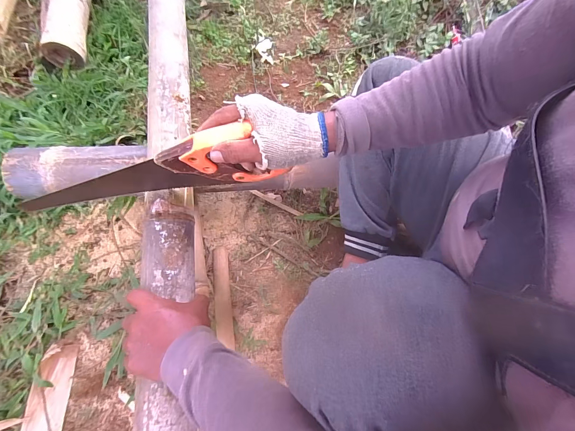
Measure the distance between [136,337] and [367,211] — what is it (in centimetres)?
39.4

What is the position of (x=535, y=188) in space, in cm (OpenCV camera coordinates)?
(15.6, -1.7, 18.6)

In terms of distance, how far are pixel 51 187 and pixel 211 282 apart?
33.6 centimetres

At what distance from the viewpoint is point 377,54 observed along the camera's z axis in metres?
0.864

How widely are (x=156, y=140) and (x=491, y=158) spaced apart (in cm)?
53.1

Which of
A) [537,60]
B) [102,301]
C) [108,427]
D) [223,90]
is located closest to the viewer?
[537,60]

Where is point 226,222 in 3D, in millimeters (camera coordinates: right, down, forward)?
(-138, 15, 661)

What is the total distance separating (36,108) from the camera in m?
0.699

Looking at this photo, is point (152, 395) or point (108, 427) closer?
point (152, 395)

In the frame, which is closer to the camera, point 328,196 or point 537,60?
point 537,60

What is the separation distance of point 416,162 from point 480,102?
0.478 feet

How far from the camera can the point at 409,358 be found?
0.614ft

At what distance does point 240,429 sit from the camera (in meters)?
0.243

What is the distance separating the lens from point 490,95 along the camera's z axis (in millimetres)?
304

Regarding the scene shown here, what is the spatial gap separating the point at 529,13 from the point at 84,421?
2.687ft

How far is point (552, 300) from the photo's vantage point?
0.518 ft

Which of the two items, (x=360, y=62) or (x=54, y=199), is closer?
(x=54, y=199)

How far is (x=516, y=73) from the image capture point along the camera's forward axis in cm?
27.0

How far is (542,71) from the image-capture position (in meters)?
0.252

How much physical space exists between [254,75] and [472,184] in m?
0.679

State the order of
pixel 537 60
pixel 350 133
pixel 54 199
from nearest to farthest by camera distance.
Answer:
pixel 537 60, pixel 350 133, pixel 54 199

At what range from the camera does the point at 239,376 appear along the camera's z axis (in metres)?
0.296

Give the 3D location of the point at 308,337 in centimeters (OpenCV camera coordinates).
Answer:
(1.5, 9.0, 21.7)
